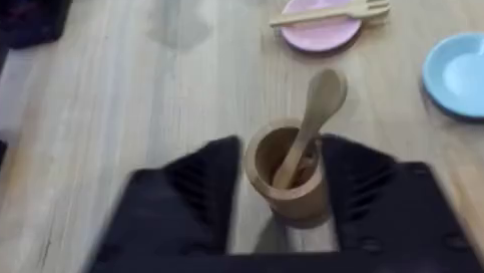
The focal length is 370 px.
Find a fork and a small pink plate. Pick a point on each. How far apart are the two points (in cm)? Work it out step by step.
Fork: at (368, 7), depth ≈ 33.9 cm
Small pink plate: at (321, 35), depth ≈ 34.8 cm
Difference across the image ≈ 4.9 cm
Depth difference = 34.8 - 33.9 = 0.9 cm
Straight-line distance = sqrt(difference across the image^2 + depth difference^2) = sqrt(4.9^2 + 0.9^2) = 5.0 cm
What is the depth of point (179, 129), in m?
0.34
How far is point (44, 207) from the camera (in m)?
0.33
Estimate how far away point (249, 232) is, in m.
0.29
